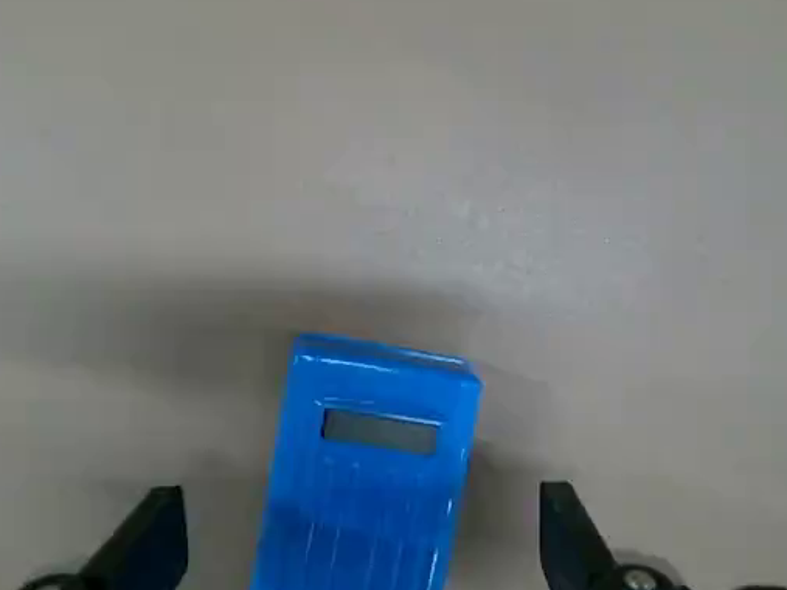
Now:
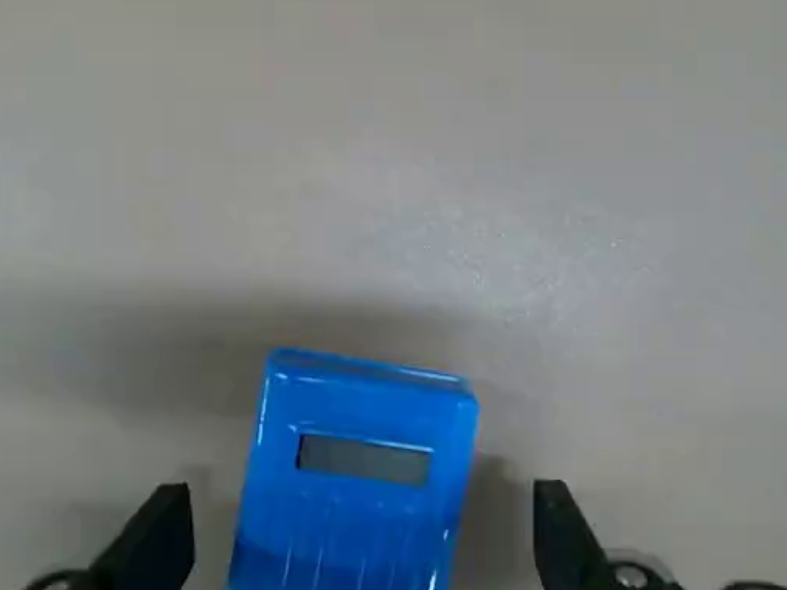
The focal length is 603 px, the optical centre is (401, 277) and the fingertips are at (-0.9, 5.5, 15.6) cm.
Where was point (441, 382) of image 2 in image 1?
[447, 364]
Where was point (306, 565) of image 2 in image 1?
[328, 528]
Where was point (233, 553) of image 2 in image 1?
[263, 519]
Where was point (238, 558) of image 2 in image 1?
[268, 522]
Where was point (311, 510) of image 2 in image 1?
[333, 477]
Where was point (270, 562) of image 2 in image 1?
[296, 526]
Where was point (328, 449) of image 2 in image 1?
[350, 421]
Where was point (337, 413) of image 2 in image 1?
[356, 391]
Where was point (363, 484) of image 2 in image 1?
[379, 453]
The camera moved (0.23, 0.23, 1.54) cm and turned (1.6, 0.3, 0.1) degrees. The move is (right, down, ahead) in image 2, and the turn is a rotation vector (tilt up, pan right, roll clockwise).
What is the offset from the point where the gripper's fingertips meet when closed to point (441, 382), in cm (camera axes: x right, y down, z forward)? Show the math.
In image 1: (447, 364)
Lens distortion: small
Corrected for the turn = (447, 364) rotated by (-1.6, -0.3, -0.1) degrees = (444, 381)
Disparity in x = 444 - 441 = 3 px, too small to triangulate
Estimated depth ≈ 15.4 cm
Right of the camera = (x - centre x) * depth / focal length = (441 - 401) * 15.4 / 603 = 1.0 cm
Down from the camera = (y - centre y) * depth / focal length = (382 - 277) * 15.4 / 603 = 2.7 cm
From the fingertips = (right, down, depth) - fingertips = (1.0, 2.7, 15.4) - (-0.9, 5.5, 15.6) = (1.9, -2.8, -0.2) cm
Between the fingers? no
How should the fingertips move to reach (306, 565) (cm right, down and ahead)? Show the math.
In image 1: (328, 528)
Lens distortion: small
Corrected for the turn = (328, 528) rotated by (-1.6, -0.3, -0.1) degrees = (324, 548)
Disparity in x = 324 - 306 = 18 px
Pixels from centre = 324 - 401 = -77 px
Depth = (focal length * move right - pixels from centre * move ahead) / disparity = (603 * 0.23 - (-77) * 1.54) / 18 = (138.69 - (-118.58)) / 18 = 257.27 / 18 = 14.3 cm
Right of the camera = (x - centre x) * depth / focal length = (306 - 401) * 14.3 / 603 = -2.3 cm
Down from the camera = (y - centre y) * depth / focal length = (565 - 277) * 14.3 / 603 = 6.8 cm
From the fingertips = (right, down, depth) - fingertips = (-2.3, 6.8, 14.3) - (-0.9, 5.5, 15.6) = (-1.4, 1.3, -1.3) cm
Between the fingers? maybe
